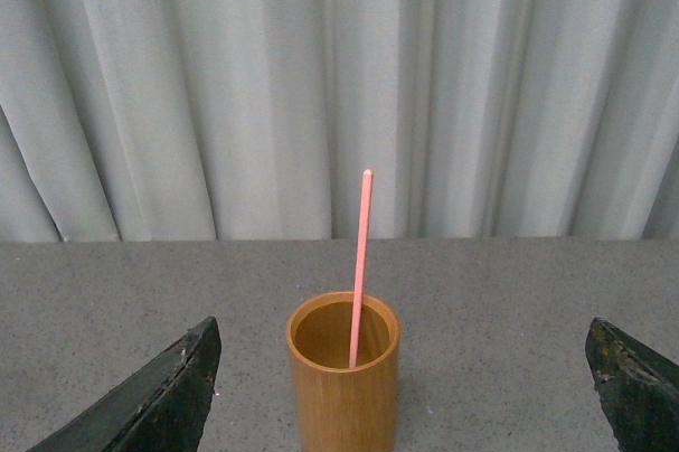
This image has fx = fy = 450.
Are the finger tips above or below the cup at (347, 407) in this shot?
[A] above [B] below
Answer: A
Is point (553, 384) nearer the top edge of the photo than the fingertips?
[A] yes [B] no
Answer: B
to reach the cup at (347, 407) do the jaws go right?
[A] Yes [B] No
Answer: B
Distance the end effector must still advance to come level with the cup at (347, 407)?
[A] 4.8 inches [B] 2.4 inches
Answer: A
